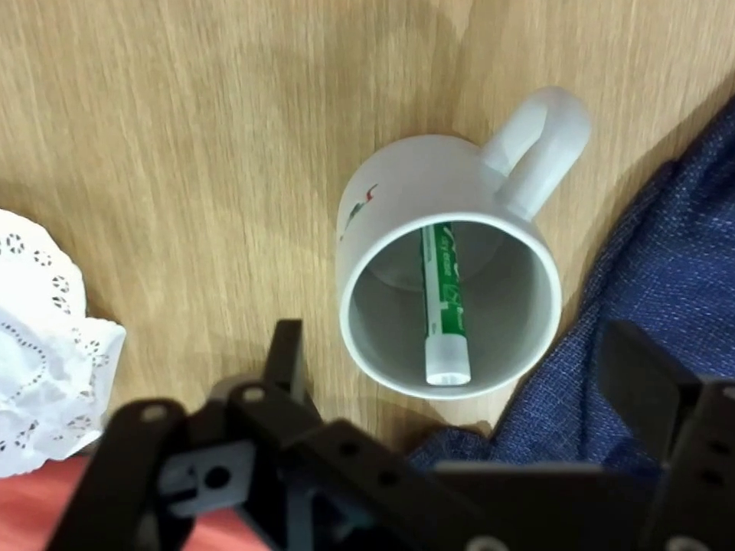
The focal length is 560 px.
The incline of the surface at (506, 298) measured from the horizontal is 86°.
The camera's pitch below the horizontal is 63°.
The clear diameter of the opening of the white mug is 79 mm.
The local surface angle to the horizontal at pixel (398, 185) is 88°.
